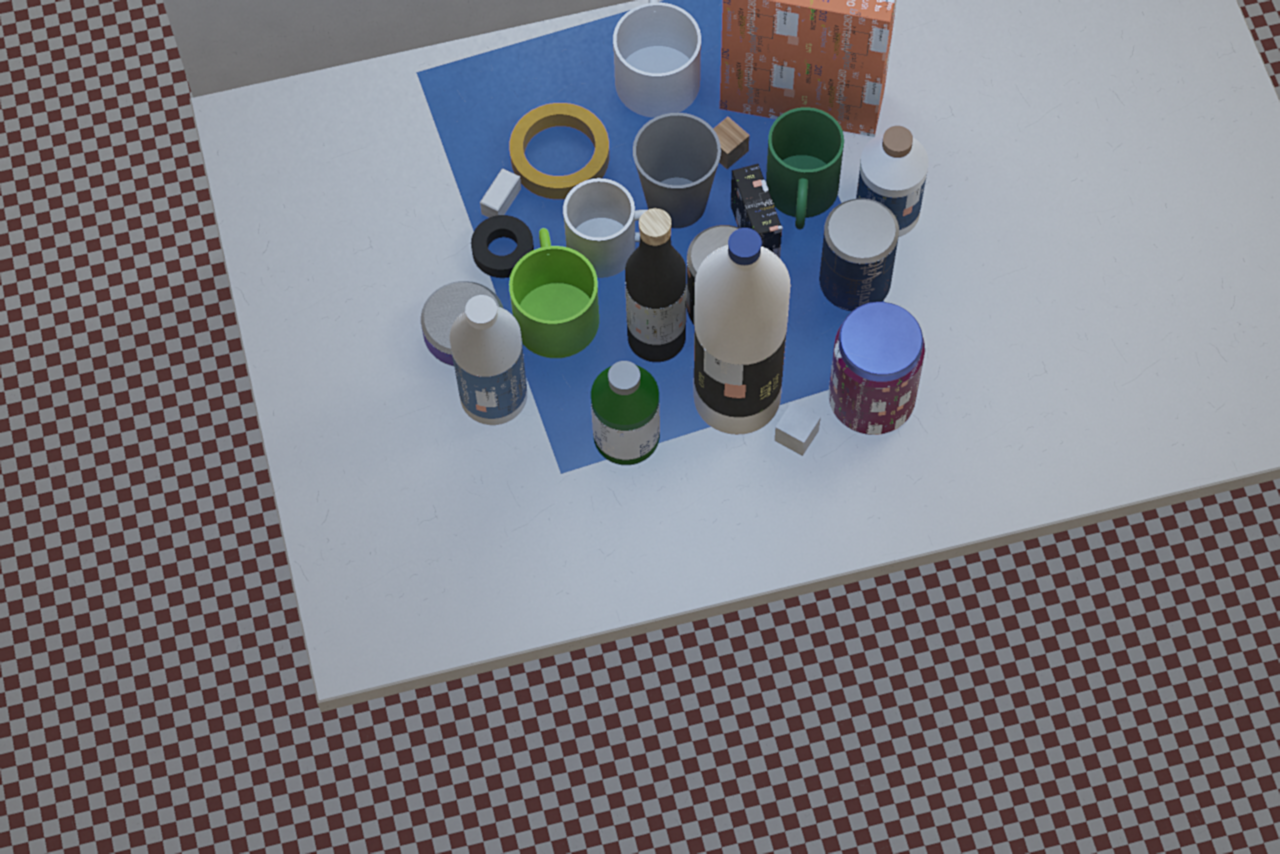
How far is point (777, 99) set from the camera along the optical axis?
267.8cm

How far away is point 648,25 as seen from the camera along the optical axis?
2.71 m

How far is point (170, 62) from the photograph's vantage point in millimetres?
3553

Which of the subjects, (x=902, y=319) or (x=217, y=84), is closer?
(x=902, y=319)

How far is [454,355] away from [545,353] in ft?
0.49

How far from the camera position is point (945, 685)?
3147 mm

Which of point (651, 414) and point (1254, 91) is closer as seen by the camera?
point (651, 414)

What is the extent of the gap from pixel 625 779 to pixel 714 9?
0.94 m

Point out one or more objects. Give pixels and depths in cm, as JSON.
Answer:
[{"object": "block", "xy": [500, 194], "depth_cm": 264.8}, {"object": "bottle", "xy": [488, 362], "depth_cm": 244.6}]

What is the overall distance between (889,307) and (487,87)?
1.786 feet

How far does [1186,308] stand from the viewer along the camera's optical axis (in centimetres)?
261.1

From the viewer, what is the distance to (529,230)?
263.8 cm

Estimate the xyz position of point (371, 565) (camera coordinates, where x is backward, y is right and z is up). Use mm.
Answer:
(-2501, -262, -135)

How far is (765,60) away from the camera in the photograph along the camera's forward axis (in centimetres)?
261.8

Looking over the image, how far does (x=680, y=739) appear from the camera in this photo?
10.240ft

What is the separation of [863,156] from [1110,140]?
0.30 metres

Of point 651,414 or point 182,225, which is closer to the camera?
point 651,414

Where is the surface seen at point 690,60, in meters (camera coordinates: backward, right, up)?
(-2.652, 0.052, 0.380)
